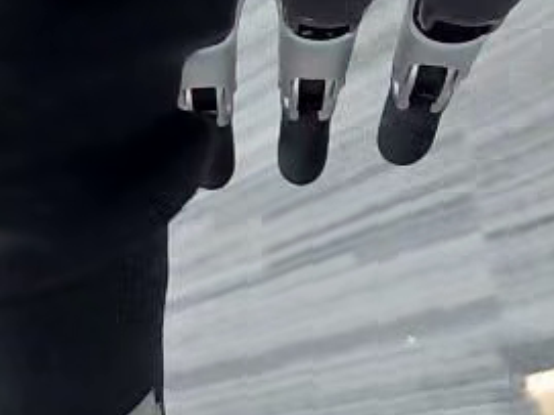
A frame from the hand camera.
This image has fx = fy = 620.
- Could you estimate how far the surface at x=76, y=328 is from the camera, in m?
- 0.053 metres
- Tell me how far into the scene the surface at x=465, y=232 sits, measured from the camera. In m, please.
- 0.645 metres
- Which has the larger distance to the camera, the surface at x=379, y=211 or the surface at x=195, y=207?
- the surface at x=195, y=207
- From where this photo was taken, how far away is the surface at x=436, y=256, in m?
- 0.655 metres
- For this image, determine the depth of the surface at x=293, y=285. In m, please.
- 0.762 metres
- Measure how far the surface at x=105, y=123 and the surface at x=195, y=207 are from each other. In m, please.
- 0.872 metres
- From where this photo was taken, how far away is the surface at x=105, y=123, in m?
- 0.054 metres
